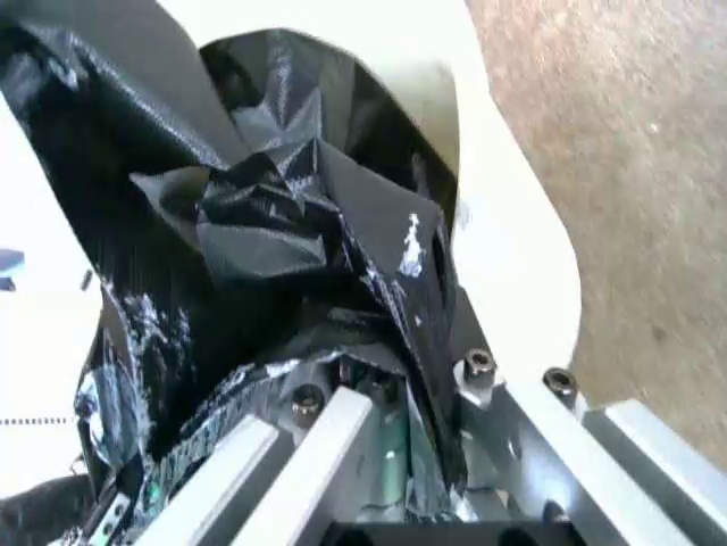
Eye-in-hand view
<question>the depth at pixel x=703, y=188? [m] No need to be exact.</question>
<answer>0.29</answer>
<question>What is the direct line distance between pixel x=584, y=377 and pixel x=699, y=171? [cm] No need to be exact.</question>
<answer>15</answer>
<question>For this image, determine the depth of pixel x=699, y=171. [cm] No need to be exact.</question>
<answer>30</answer>
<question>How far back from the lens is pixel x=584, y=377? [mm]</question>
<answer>324</answer>
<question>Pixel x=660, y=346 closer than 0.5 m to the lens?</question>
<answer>yes</answer>
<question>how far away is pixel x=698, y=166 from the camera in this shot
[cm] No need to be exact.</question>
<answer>30</answer>
